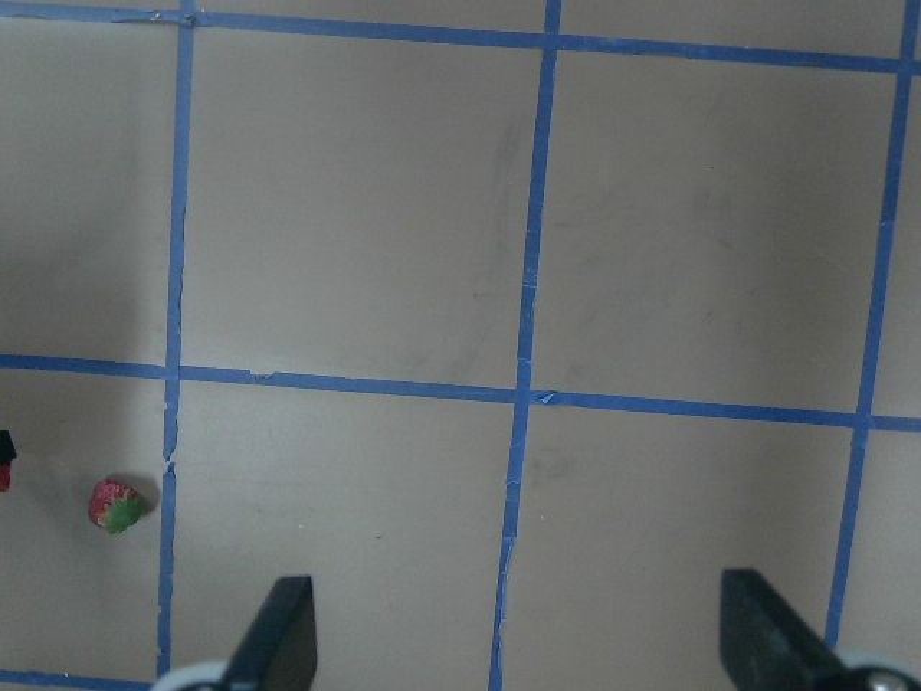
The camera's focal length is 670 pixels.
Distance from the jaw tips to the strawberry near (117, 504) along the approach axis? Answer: 28.3 centimeters.
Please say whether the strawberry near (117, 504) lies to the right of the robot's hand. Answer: No.
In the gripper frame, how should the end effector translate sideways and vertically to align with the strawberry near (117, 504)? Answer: Left 25.0 centimeters, then down 7.9 centimeters.
